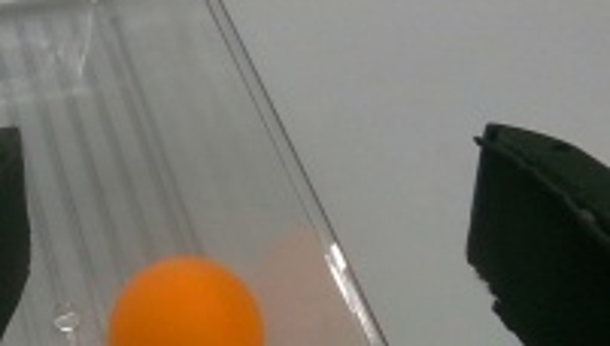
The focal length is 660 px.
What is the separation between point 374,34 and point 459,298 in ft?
0.372

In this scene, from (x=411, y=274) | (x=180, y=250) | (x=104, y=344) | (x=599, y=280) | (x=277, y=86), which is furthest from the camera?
(x=277, y=86)

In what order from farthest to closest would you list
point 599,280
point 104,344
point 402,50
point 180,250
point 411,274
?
point 402,50 > point 411,274 > point 180,250 > point 104,344 > point 599,280

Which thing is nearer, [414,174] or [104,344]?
[104,344]

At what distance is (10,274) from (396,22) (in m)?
0.231

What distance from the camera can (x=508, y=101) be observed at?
288mm

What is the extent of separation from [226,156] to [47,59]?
2.89 inches

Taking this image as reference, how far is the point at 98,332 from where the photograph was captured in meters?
0.187

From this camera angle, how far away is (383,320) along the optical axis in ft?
0.721

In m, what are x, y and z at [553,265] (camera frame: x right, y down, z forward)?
(0.029, 0.011, 0.086)

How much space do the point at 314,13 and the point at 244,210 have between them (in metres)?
0.100

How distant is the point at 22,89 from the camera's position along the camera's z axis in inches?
8.44

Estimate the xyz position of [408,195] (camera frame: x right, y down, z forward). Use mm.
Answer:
(36, 8, 247)

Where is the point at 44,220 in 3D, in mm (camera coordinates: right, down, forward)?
(-81, 15, 196)

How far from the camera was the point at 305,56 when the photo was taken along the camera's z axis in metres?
0.265

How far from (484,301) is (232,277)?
0.102 meters

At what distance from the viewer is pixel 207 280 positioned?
16.3 centimetres

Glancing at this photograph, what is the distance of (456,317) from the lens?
228 mm

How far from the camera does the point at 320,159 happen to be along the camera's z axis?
0.795 feet

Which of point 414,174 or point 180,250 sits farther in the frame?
point 414,174

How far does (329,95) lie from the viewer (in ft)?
0.850

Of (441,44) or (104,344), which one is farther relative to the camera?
(441,44)

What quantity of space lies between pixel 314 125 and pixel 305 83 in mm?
20
